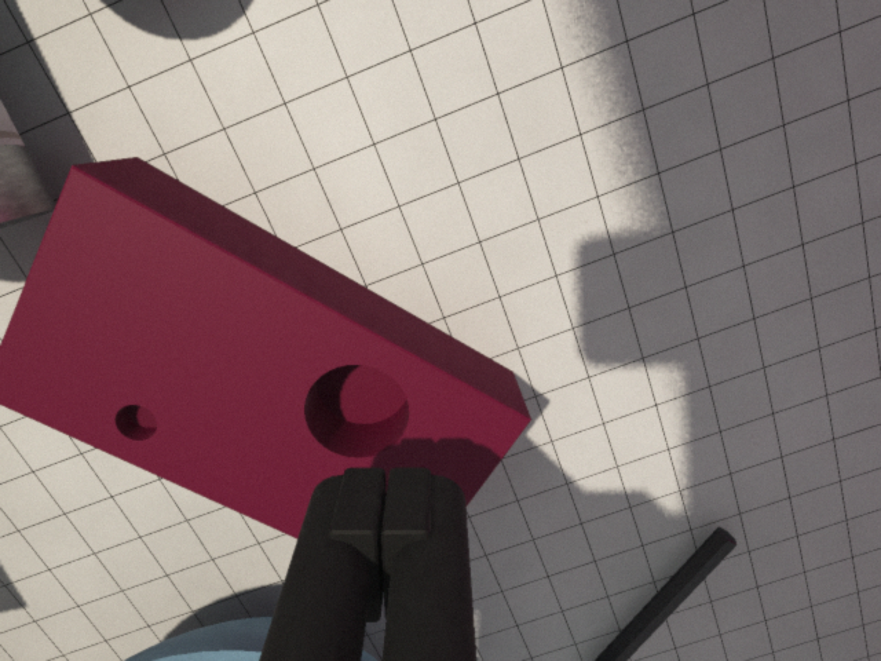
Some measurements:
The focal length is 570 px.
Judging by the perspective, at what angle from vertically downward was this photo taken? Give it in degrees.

20°

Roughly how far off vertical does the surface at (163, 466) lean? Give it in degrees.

90°

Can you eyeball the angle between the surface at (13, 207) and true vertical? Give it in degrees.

17°

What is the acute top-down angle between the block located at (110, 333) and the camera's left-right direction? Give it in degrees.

32°

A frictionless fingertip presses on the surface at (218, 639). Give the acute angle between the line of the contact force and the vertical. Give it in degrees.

64°

